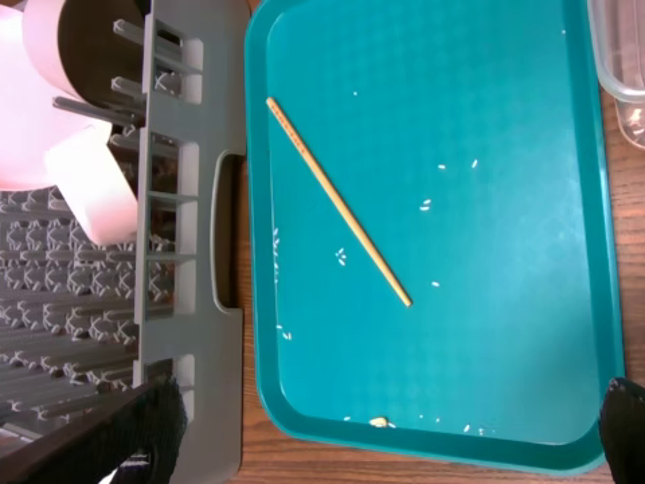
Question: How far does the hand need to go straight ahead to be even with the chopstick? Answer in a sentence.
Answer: In the gripper's forward direction, the gap from the tips to the chopstick measures 0.343 meters.

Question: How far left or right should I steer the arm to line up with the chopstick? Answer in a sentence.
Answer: The left/right displacement of the chopstick relative to the tool tip is 0.098 meters left.

